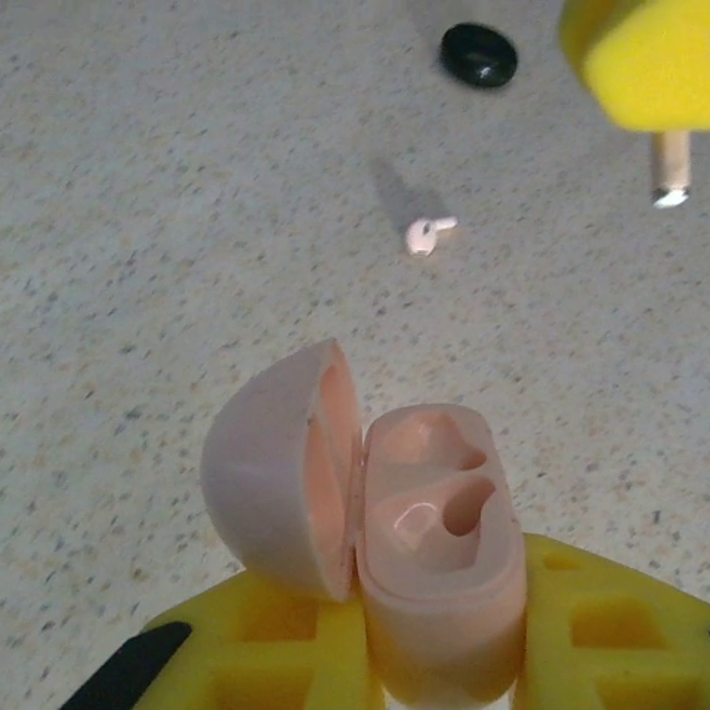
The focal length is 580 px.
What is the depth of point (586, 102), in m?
0.371
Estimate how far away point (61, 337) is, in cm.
19.6
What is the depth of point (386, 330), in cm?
22.9
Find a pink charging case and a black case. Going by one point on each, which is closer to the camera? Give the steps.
Pink charging case: at (434, 549), depth ≈ 7.3 cm
Black case: at (478, 55), depth ≈ 33.7 cm
Compare the depths: 7.3 < 33.7
Closer to the camera: pink charging case
